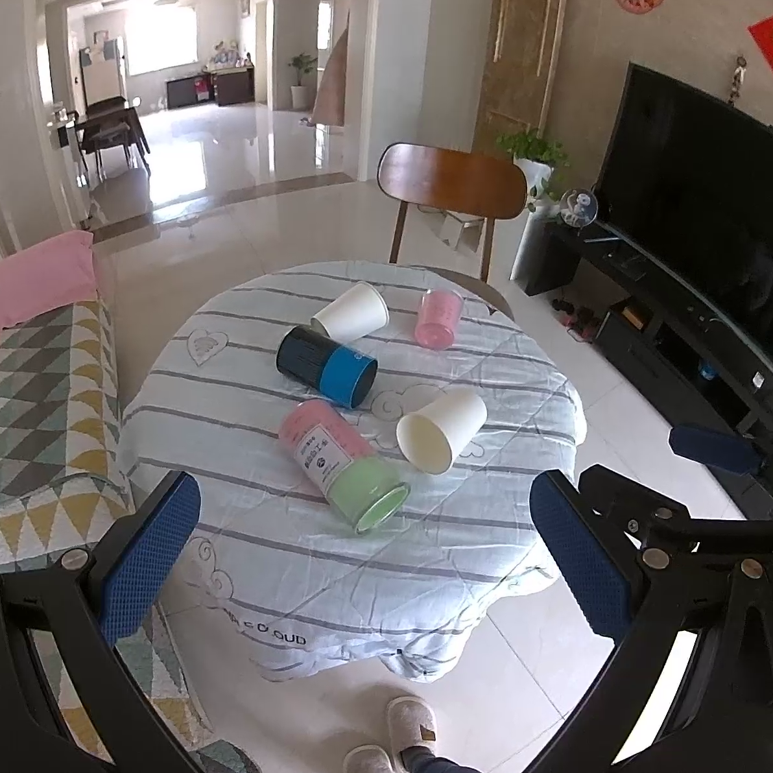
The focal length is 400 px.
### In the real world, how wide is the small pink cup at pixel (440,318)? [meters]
0.055 meters

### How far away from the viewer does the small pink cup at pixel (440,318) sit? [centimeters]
52.1 centimeters

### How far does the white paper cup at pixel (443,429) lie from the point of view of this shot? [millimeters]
374 millimeters

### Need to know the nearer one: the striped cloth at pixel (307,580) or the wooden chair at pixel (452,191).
the striped cloth

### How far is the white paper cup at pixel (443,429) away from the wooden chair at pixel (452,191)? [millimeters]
903 millimeters

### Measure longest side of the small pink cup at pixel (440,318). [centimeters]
8.4 centimeters

